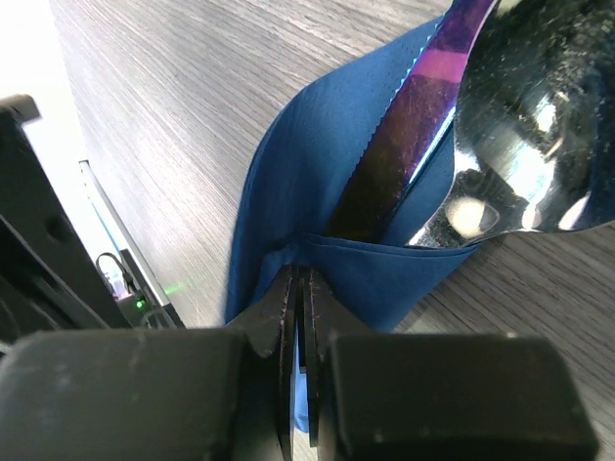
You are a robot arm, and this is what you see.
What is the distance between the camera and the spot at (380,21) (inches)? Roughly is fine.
Depth: 4 inches.
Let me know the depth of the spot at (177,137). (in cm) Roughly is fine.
It's 24 centimeters away.
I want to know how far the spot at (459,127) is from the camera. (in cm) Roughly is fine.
Depth: 8 centimeters.
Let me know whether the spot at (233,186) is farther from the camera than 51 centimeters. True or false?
false
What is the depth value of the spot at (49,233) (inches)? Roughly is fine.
Around 5 inches.
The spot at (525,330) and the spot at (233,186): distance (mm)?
I get 151 millimeters.
